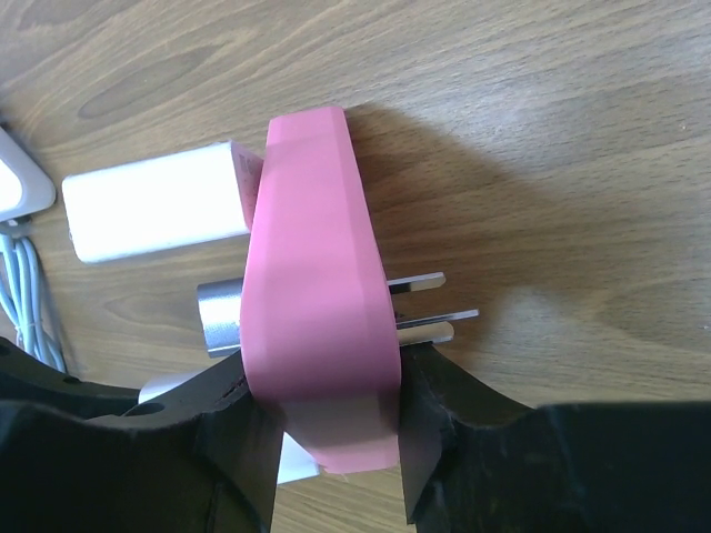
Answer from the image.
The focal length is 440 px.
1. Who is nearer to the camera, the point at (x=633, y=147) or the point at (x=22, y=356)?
point at (x=633, y=147)
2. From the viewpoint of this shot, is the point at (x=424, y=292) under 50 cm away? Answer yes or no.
yes
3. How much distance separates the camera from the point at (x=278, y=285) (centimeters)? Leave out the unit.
9.3
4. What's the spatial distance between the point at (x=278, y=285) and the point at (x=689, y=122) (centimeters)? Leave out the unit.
12.6
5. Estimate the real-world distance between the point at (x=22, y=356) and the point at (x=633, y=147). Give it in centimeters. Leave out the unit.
25.1
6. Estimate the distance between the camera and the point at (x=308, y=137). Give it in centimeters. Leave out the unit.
14.8
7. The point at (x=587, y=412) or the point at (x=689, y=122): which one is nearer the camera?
point at (x=587, y=412)
